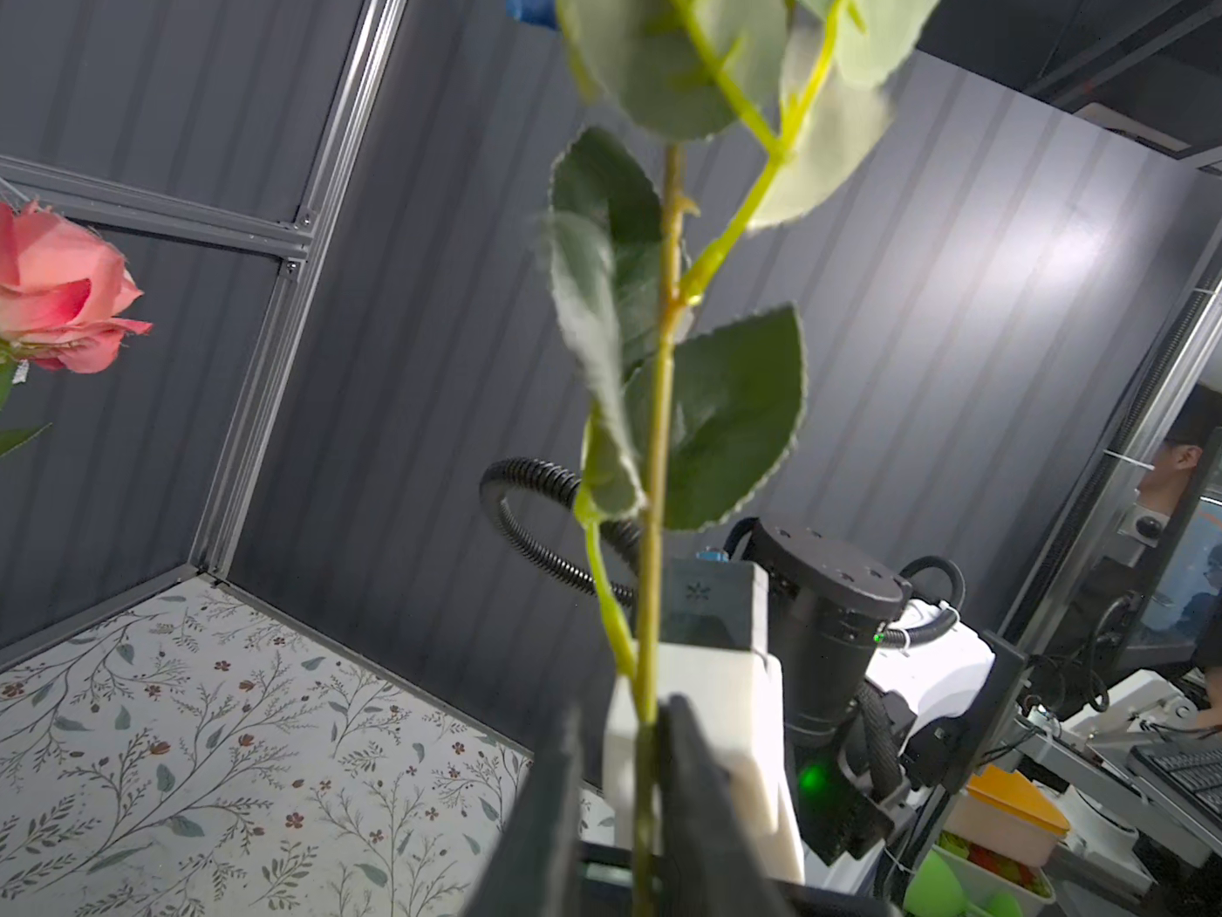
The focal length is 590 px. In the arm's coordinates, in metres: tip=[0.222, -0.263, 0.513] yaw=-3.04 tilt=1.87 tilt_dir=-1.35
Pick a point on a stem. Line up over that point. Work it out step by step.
Stem: at (644, 849)
Going straight down, the gripper lands at: (618, 724)
Error right in the picture ≈ 0.000 m
Error up in the picture ≈ -0.028 m
Picture right, in the arm's axes = (cos(yaw), sin(yaw)) = (cos(-3.04), sin(-3.04)) = (-0.995, -0.101)
Picture up, in the arm's axes = (-sin(yaw), cos(yaw)) = (0.101, -0.995)
Move = error right × picture right + error up × picture up = 0.000 × (-0.995, -0.101) + (-0.028) × (0.101, -0.995) = (-0.003, 0.028) m
Target = tip + move = (0.222, -0.263) + (-0.003, 0.028) = (0.219, -0.235) m
Length of the move = √((-0.003)² + 0.028²) = 0.028 m
Lined up before the move (within 0.02 m)? 0.028 ≥ 0.02, so no
